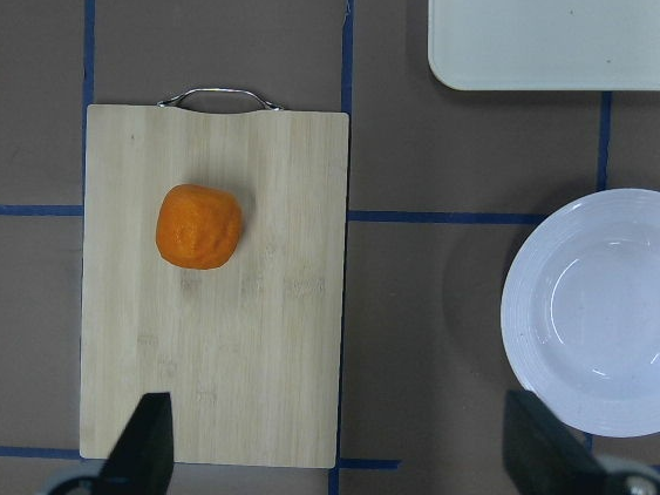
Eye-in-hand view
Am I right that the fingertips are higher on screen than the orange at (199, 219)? no
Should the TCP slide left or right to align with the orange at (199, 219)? left
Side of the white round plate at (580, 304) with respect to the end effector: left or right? right
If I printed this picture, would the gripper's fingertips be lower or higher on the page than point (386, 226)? lower
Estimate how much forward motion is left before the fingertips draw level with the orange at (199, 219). approximately 11.2 inches
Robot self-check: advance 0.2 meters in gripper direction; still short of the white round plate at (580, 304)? yes
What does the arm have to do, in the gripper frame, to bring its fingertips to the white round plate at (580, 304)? right: 10.3 inches / down: 2.6 inches / forward: 13.7 inches
